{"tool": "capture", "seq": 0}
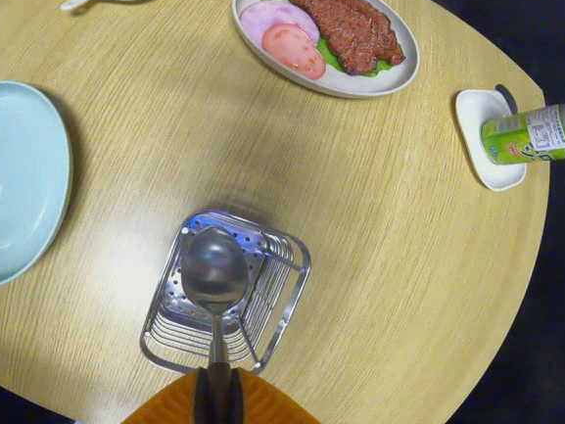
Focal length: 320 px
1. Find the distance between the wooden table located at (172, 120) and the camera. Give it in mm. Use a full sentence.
The distance between the camera and the wooden table located at (172, 120) comes out to 250 mm.
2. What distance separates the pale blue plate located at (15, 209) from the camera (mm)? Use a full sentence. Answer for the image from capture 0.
The range from the camera to the pale blue plate located at (15, 209) is 201 mm.
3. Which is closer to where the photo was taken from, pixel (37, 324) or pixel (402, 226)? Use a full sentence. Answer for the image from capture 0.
Between pixel (37, 324) and pixel (402, 226), the one more in the foreground is pixel (37, 324).
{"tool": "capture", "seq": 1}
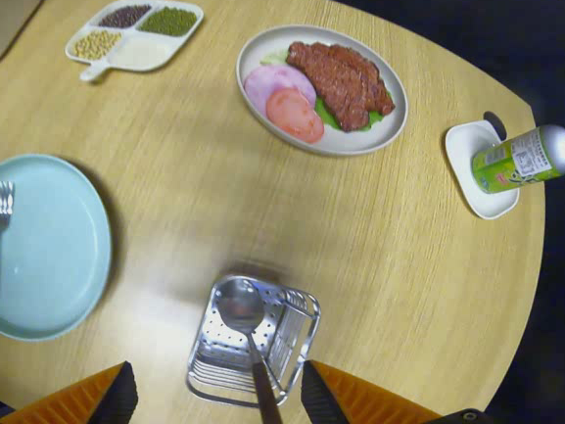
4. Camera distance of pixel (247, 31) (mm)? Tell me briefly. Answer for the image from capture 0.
The distance from the camera to pixel (247, 31) is 251 mm.
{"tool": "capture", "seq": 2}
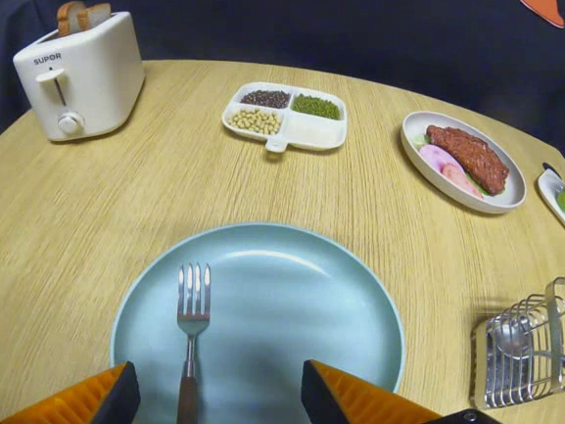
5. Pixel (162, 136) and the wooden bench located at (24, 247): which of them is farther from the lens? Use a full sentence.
Of pixel (162, 136) and the wooden bench located at (24, 247), the more distant from the viewpoint is pixel (162, 136).
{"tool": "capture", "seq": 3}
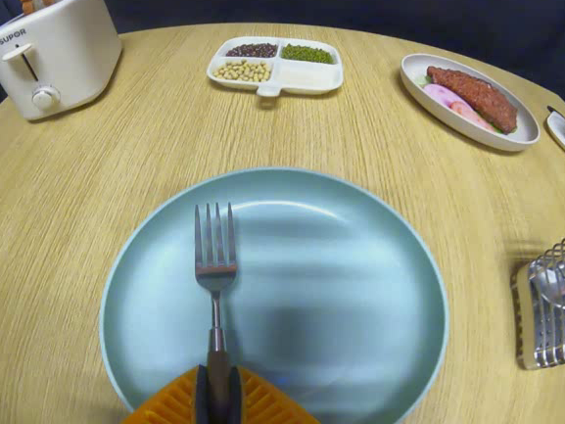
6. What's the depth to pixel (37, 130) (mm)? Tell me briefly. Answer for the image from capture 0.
The camera is separated from pixel (37, 130) by 206 mm.
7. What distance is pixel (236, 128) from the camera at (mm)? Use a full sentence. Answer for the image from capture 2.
The estimated depth of pixel (236, 128) from the camera is 367 mm.
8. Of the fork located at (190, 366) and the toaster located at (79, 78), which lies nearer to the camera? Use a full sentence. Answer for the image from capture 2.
Of the fork located at (190, 366) and the toaster located at (79, 78), the one in front from the camera's view is the fork.
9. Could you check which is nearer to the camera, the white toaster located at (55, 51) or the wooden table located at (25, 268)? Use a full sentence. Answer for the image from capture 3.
Between the white toaster located at (55, 51) and the wooden table located at (25, 268), the one more in the foreground is the wooden table.
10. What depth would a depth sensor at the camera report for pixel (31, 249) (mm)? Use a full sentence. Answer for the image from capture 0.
From where the picture was taken, pixel (31, 249) is about 198 mm away.
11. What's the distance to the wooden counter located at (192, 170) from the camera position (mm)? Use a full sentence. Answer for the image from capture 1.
Relative to the camera, the wooden counter located at (192, 170) sits at a depth of 305 mm.
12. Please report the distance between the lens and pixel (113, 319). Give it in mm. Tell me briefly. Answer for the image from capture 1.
The distance from the camera to pixel (113, 319) is 256 mm.
